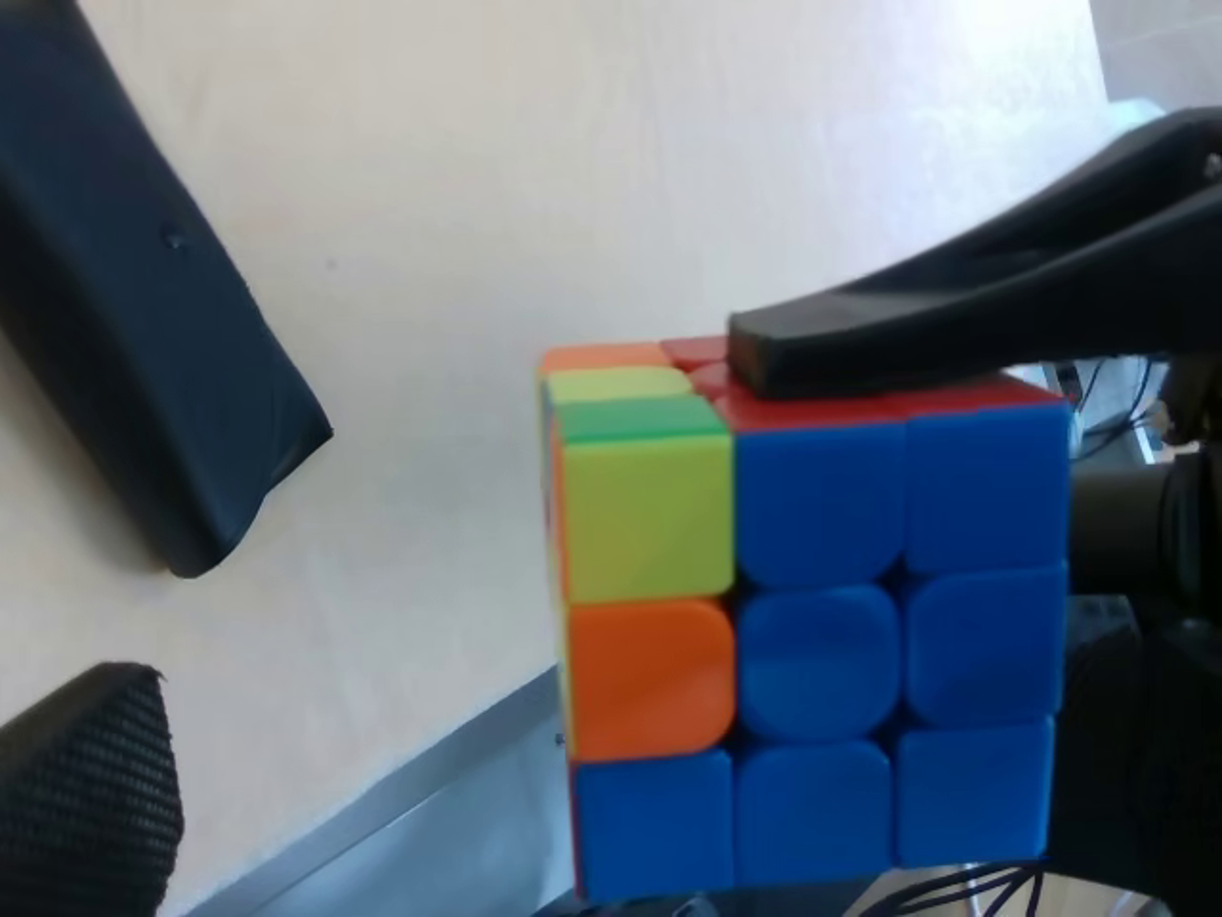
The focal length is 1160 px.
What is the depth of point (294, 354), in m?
0.406
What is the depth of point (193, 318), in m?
0.352
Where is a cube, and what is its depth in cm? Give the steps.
Pixel: (841, 650)
Edges: (740, 669), (900, 659)
Size in the image = √((900 − 740)² + (669 − 659)²) = 160 px
Physical size ≈ 1.8 cm
Depth = focal length × physical size ÷ size in the image = 1160 × 1.8 ÷ 160 = 13.1 cm
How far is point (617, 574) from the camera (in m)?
0.126
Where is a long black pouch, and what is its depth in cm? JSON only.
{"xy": [153, 325], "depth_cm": 33.8}
